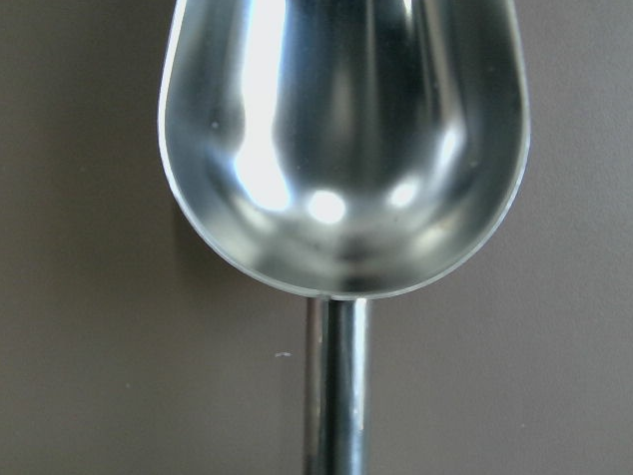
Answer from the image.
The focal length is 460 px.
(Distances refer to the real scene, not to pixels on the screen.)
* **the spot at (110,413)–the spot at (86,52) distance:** 13.3 cm
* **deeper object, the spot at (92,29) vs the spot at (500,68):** The spot at (92,29)
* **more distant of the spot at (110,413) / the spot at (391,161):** The spot at (110,413)
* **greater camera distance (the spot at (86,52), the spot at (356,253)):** The spot at (86,52)
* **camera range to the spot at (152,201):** 16.6 cm
